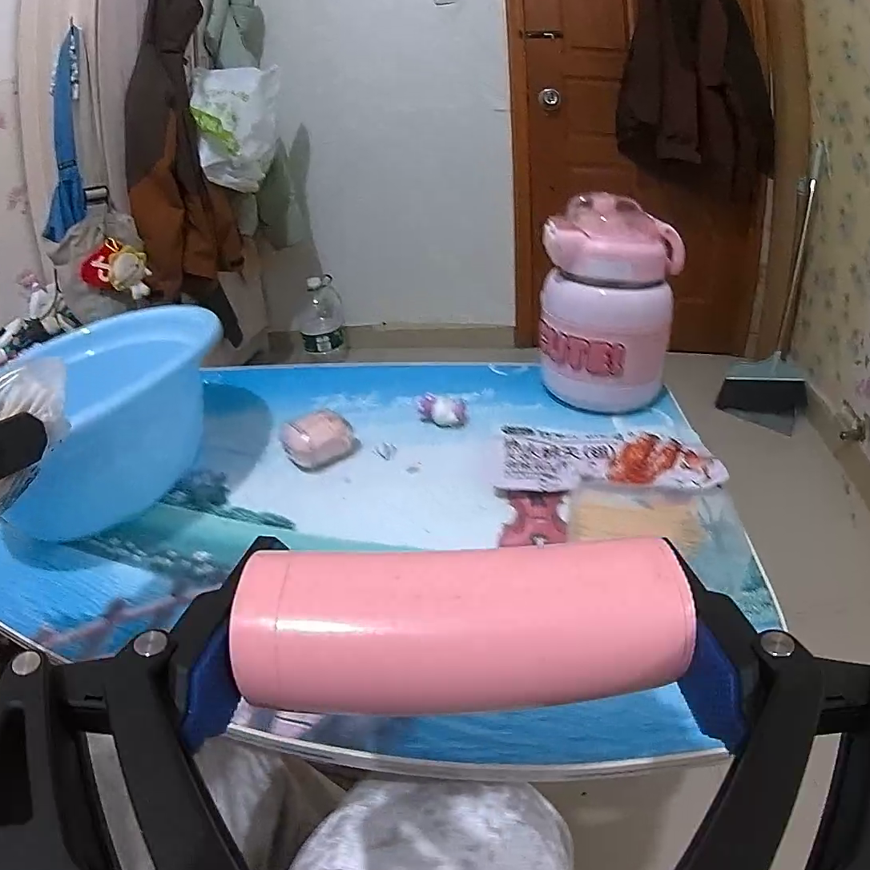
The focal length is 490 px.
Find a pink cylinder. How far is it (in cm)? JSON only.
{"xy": [461, 626], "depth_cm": 7.9}
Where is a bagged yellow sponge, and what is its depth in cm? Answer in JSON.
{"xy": [629, 513], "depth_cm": 24.7}
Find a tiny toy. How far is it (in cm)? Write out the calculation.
Pixel: (443, 409)
Edges: (417, 409), (467, 413)
Size in the image = sqrt((467 - 417)**2 + (413 - 409)**2) = 50 px
Real size ~ 3.7 cm
Depth = focal length * real size / size in the image = 490 * 3.7 / 50 = 36.3 cm
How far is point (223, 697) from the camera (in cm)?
7.2
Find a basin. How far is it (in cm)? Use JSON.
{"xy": [140, 417], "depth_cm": 24.1}
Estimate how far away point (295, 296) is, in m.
1.805
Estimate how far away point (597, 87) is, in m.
1.287
